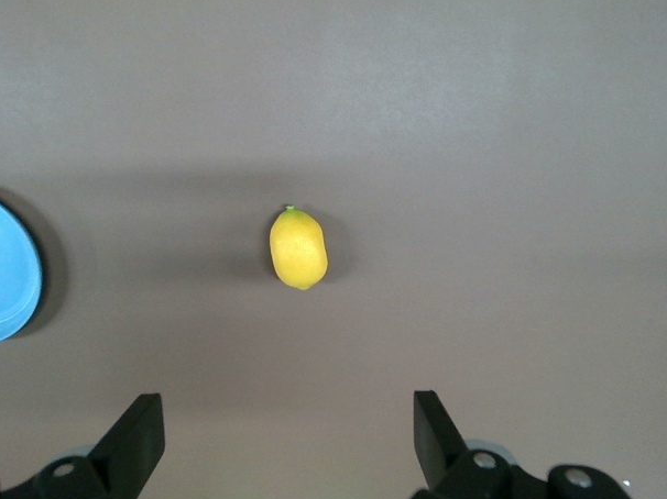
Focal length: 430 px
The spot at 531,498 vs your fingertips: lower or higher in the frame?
lower
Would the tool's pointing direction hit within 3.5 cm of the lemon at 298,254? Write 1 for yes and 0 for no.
1
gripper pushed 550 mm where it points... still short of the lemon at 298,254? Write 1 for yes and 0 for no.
0
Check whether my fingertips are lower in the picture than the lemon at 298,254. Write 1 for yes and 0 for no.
1
